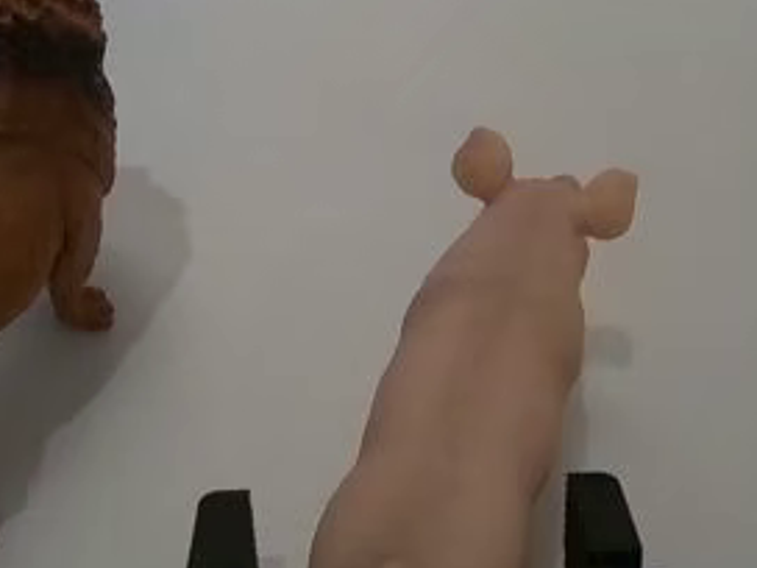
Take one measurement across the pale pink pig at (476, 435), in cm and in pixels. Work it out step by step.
Actual size: about 2.9 cm
Endpoints: (374, 404), (555, 459)
Apparent size = sqrt((555 - 374)^2 + (459 - 404)^2) = 189 px
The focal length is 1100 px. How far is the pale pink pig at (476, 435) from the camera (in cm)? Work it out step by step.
Distance from the camera = focal length * actual size / apparent size = 1100 * 2.9 / 189 = 16.9 cm
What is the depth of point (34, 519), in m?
0.192
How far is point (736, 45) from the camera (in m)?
0.261
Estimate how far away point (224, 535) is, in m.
0.160
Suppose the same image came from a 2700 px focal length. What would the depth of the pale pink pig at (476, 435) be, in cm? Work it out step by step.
Distance from the camera = focal length * actual size / apparent size = 2700 * 2.9 / 189 = 41.4 cm
